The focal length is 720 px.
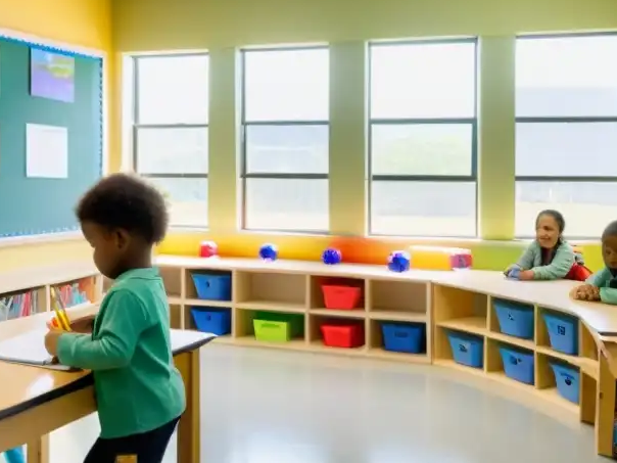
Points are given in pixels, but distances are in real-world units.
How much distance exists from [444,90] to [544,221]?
57.7 inches

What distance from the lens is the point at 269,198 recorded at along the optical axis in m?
6.25

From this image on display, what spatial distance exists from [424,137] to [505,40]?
966 millimetres

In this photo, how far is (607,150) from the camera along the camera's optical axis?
17.5ft

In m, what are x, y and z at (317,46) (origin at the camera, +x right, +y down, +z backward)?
(0.08, -1.55, -6.01)

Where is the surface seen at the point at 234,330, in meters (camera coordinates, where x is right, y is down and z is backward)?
(-0.59, 0.80, -5.81)

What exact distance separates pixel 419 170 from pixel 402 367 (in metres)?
1.64

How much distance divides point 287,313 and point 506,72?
2.58m

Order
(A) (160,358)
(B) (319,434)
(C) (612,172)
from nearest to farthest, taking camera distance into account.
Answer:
(A) (160,358), (B) (319,434), (C) (612,172)

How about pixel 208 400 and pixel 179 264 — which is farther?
pixel 179 264

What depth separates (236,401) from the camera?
423 cm

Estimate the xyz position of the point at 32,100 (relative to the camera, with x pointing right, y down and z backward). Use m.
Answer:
(-2.05, -0.97, -5.46)

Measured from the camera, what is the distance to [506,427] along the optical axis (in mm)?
3751

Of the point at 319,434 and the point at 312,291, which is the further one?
the point at 312,291

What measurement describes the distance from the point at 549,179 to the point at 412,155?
109 centimetres

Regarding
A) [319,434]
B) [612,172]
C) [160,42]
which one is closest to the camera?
[319,434]

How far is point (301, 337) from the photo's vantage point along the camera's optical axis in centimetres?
585

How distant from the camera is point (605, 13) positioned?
5.16 m

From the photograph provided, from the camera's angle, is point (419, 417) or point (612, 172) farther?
point (612, 172)

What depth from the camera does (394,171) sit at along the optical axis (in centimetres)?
585

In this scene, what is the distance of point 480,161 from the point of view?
5.50 meters

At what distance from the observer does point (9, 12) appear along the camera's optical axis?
5.26m

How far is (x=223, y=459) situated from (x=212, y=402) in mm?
897
